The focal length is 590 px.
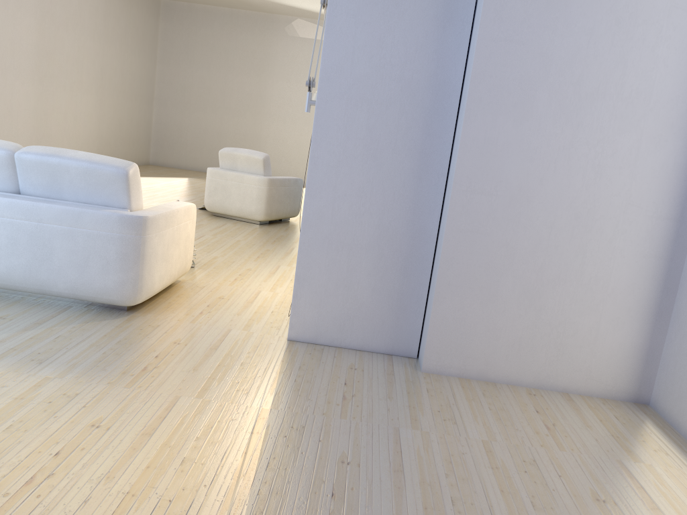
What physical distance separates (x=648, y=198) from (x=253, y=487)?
2.23 m

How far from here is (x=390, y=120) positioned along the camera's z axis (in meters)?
3.02

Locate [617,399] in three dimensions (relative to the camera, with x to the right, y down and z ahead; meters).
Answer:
(1.40, 0.73, 3.04)

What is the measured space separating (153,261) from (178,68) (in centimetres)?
1096

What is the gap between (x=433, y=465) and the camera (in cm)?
216

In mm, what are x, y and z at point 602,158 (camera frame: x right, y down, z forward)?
(1228, -469, 2818)

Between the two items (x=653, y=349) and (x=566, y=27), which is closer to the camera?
(x=566, y=27)

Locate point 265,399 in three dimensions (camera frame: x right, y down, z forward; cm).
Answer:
(-33, 60, 251)

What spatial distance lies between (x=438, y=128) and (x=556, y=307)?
1075 millimetres

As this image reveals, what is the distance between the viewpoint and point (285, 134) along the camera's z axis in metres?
13.3

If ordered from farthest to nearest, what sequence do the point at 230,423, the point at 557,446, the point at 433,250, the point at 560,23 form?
1. the point at 433,250
2. the point at 560,23
3. the point at 557,446
4. the point at 230,423

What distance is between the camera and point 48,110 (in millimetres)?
9084

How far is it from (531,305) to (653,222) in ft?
2.28

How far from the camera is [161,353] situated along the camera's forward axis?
2.84 meters

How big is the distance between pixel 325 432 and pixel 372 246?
3.77ft

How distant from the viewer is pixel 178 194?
353 inches

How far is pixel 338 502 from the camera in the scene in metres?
1.86

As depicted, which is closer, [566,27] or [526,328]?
[566,27]

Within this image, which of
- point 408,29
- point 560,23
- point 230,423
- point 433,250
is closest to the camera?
point 230,423

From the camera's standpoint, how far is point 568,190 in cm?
285

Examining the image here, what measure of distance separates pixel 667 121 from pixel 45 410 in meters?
2.93

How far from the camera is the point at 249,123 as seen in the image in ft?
43.6

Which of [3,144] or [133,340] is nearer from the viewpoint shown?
[133,340]
